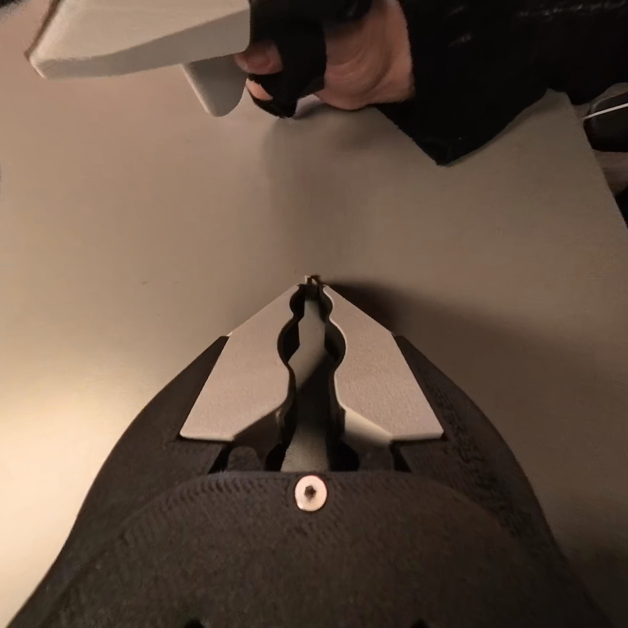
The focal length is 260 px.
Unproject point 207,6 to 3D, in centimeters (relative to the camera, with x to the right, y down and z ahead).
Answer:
(-3.2, -9.1, 7.8)

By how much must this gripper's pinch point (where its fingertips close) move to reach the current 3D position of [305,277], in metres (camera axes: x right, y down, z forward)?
(-0.005, -0.007, 0.006)

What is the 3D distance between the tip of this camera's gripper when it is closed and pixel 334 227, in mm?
45

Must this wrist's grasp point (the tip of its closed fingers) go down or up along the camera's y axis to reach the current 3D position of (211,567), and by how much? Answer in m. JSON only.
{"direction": "down", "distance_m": 0.055}

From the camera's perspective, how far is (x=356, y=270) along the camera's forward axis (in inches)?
6.29

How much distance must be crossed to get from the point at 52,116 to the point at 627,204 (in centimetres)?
44.5

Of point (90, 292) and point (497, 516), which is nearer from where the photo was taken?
point (497, 516)

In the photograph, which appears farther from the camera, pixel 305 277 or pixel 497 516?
pixel 305 277

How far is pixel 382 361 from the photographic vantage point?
85 mm

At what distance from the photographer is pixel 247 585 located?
0.040 metres

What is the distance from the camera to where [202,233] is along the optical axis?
0.558 ft

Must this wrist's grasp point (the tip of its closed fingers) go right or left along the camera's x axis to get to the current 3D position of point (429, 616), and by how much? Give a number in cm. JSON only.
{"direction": "right", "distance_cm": 1.6}

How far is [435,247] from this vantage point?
16.2cm

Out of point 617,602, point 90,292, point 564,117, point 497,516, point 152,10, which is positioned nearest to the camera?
point 497,516

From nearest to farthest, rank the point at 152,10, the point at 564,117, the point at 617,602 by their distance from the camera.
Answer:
the point at 152,10 → the point at 617,602 → the point at 564,117

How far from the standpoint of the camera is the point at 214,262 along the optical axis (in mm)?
164

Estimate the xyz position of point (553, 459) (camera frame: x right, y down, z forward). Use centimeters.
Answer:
(11.7, 7.1, 12.8)

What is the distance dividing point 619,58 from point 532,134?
6.6cm

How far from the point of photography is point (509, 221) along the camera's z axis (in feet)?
0.543

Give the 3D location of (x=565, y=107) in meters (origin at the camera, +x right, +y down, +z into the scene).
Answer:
(0.181, -0.148, 0.189)

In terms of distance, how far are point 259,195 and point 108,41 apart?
0.341 feet

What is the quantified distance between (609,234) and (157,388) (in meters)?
0.281

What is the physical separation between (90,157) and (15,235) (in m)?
0.072

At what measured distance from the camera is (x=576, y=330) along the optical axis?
0.476 ft

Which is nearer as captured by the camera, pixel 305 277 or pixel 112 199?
pixel 305 277

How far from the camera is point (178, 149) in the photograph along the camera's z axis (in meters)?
0.190

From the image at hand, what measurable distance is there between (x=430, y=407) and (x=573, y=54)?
0.822ft
